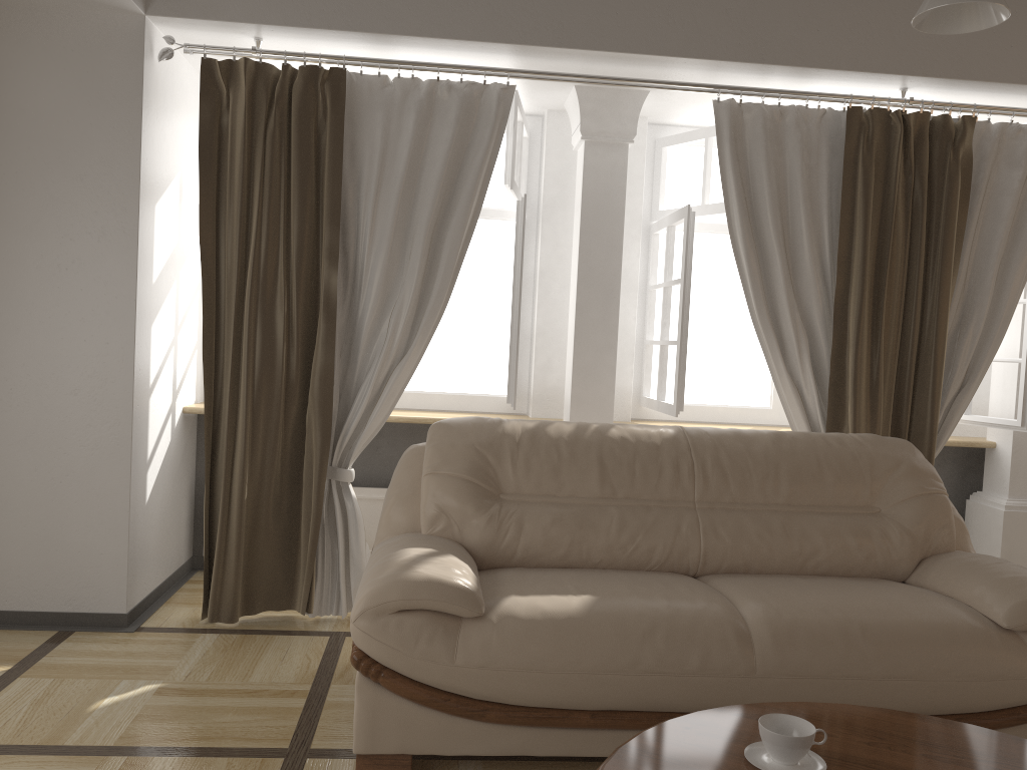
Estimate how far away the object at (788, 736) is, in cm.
168.8
